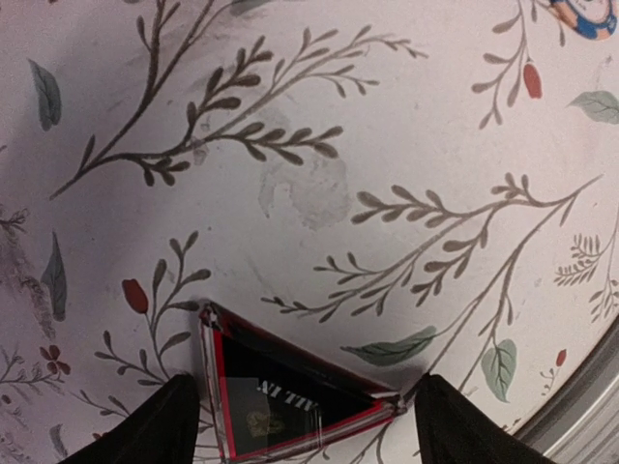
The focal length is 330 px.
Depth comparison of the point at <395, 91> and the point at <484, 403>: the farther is the point at <484, 403>.
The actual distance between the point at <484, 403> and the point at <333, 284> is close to eight centimetres.
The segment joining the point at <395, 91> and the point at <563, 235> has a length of seven centimetres.
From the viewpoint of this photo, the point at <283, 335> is nine centimetres away.
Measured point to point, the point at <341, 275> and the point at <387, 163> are three centimetres apart.
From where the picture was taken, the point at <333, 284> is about nine centimetres away.
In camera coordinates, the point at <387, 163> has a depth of eight centimetres.
